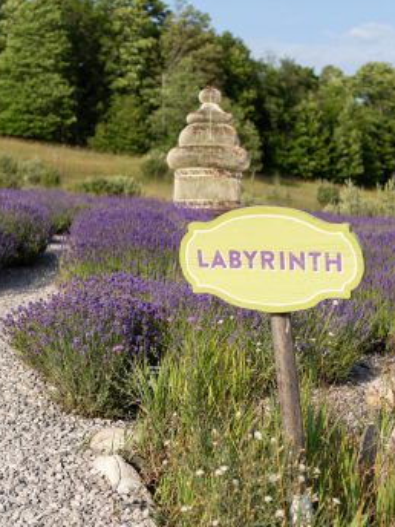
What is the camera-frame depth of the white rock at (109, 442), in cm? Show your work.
Opposite edges: (89, 441), (128, 440)
Real span across the view: about 17.6 cm
Span in pixels = sqrt((128 - 89)^2 + (441 - 440)^2) = 39 px
Focal length: about 750 px
Depth = focal length * real span / span in pixels = 750 * 17.6 / 39 = 338.5 cm
